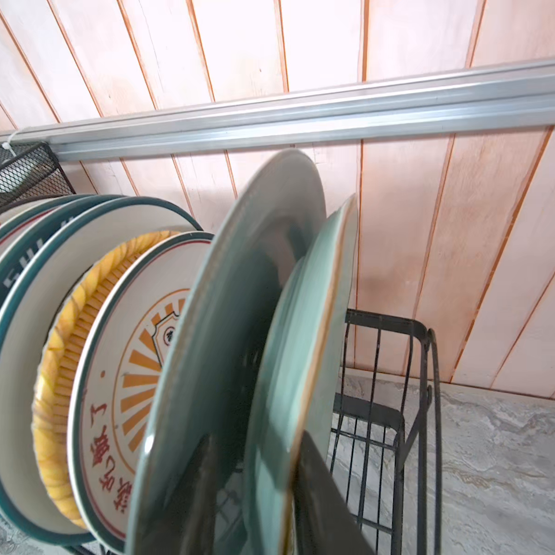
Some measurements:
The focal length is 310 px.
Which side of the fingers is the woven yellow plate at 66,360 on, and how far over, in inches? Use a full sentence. The sideways correction needed to align the end effector with the woven yellow plate at 66,360 is 3.5 in left.
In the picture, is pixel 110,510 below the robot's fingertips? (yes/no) Yes.
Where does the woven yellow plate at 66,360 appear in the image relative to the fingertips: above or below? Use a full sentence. In the image, the woven yellow plate at 66,360 is above the fingertips.
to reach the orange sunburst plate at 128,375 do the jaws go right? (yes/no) no
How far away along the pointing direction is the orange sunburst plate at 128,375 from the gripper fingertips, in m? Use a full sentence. Looking down the gripper's axis, the fingertips are behind the orange sunburst plate at 128,375 by 0.067 m.
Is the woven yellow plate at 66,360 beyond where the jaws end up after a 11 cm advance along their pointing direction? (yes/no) no
